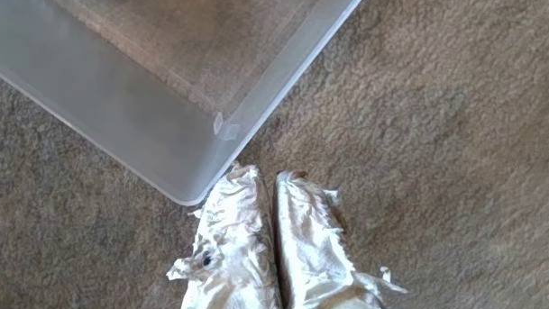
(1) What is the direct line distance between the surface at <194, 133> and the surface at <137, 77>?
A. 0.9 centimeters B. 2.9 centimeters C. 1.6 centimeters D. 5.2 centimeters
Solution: D. 5.2 centimeters
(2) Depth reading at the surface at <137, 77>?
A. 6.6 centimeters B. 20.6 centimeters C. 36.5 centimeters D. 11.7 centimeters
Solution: C. 36.5 centimeters
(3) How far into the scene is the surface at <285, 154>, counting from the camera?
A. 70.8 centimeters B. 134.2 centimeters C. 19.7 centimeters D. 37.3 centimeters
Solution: D. 37.3 centimeters
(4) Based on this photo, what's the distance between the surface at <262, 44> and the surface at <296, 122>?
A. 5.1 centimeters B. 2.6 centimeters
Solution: A. 5.1 centimeters
